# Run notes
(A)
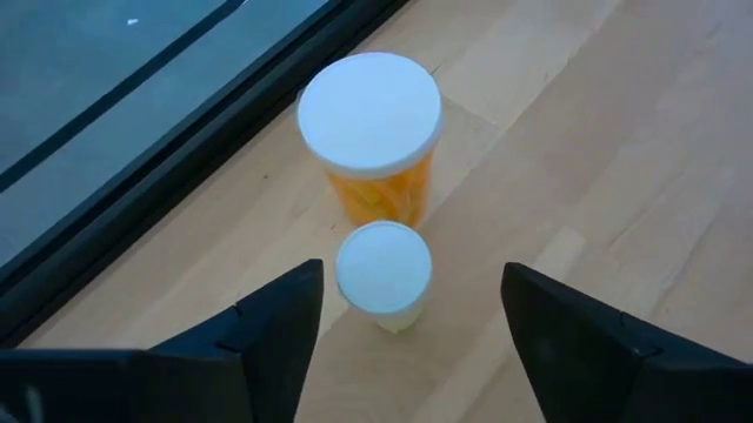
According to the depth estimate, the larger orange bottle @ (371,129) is 0.116m from the camera.
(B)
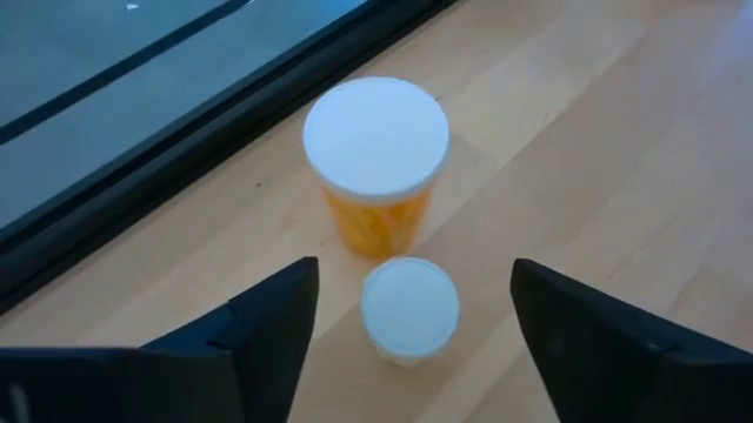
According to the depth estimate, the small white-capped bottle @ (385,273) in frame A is 0.103m from the camera.
